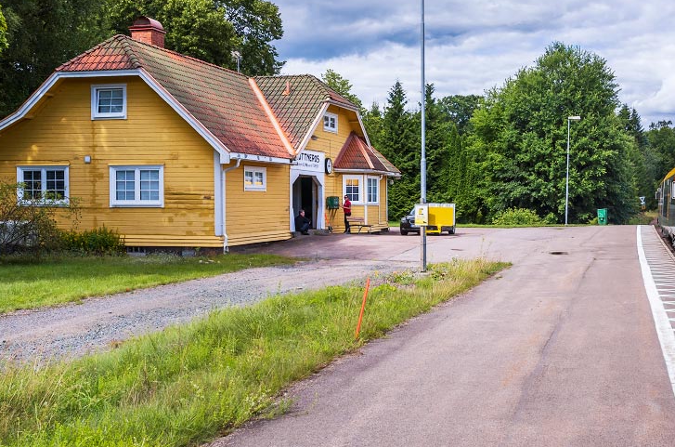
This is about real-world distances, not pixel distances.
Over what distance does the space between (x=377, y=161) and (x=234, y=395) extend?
3072 cm

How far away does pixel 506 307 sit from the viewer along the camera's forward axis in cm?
1330

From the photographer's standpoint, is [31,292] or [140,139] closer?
[31,292]

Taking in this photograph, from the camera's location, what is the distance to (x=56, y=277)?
1726cm

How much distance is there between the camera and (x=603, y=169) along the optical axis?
58.1m

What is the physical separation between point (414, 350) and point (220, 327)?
98.5 inches

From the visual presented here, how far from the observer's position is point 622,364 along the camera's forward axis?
27.8ft

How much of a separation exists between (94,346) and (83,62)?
683 inches

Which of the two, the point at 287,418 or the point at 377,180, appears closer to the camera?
the point at 287,418

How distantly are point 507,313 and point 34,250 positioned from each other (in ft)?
44.0

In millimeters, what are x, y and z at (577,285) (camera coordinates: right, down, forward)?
(5160, 1337, 16246)

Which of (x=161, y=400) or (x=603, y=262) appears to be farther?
(x=603, y=262)

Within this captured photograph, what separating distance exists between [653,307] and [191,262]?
41.7 ft

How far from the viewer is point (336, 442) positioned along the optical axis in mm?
5914

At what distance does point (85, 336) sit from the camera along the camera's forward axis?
10722 mm

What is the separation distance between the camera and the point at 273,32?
51.0 metres

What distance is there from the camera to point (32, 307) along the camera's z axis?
13.4 metres

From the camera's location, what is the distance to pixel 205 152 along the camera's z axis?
80.5 feet

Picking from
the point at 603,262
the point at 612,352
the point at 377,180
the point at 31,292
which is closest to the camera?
the point at 612,352

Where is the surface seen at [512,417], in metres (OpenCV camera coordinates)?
(1.50, 1.66, 6.46)

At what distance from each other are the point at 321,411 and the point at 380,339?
3.61 m

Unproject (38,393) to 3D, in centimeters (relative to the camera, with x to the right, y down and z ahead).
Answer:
(-260, 149, 698)

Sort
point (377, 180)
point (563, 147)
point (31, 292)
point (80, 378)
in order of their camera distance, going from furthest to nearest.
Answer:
point (563, 147) → point (377, 180) → point (31, 292) → point (80, 378)
